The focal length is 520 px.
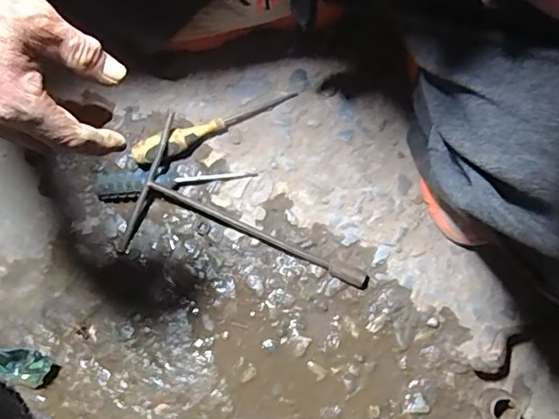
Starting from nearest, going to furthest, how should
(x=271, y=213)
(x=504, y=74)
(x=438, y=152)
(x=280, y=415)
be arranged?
(x=504, y=74)
(x=438, y=152)
(x=280, y=415)
(x=271, y=213)

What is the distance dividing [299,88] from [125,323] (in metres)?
0.361

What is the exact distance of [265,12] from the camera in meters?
0.621

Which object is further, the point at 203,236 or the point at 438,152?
the point at 203,236

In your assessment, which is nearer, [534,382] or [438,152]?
[438,152]

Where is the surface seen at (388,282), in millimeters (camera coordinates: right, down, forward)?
(128, 86, 610)

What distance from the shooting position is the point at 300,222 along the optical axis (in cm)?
63.1

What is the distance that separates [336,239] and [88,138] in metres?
0.354

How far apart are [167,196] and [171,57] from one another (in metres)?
0.185

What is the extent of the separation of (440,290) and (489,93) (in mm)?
351

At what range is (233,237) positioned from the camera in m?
0.625

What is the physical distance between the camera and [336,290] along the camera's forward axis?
23.91 inches

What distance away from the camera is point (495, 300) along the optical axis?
0.598m

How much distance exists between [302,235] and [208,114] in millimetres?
199

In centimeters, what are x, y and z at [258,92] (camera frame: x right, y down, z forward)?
(-2.7, -15.2, 67.2)

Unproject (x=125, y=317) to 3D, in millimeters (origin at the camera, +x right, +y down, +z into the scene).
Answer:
(-179, 126, 604)

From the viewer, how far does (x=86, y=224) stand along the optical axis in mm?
635

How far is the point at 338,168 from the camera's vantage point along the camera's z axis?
647 mm

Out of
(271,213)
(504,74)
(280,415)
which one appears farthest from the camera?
(271,213)

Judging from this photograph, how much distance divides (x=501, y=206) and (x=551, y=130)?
51 mm

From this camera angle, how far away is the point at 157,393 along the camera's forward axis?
580mm

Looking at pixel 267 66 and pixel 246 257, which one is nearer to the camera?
pixel 246 257

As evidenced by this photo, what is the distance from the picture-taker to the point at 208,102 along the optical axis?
2.198 feet
